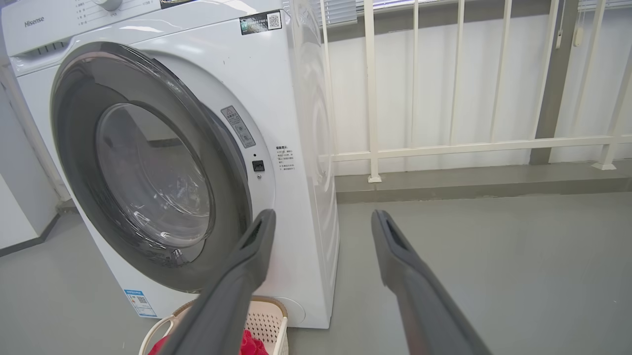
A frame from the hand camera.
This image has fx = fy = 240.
Q1. Find a low raised kerb and give the pixel.
A1. (469, 183)

Q2. Please tell me the depth of the spot at (321, 119) as seen from the camera. Answer in cm.
A2. 68

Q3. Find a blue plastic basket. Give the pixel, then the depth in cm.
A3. Not in the image.

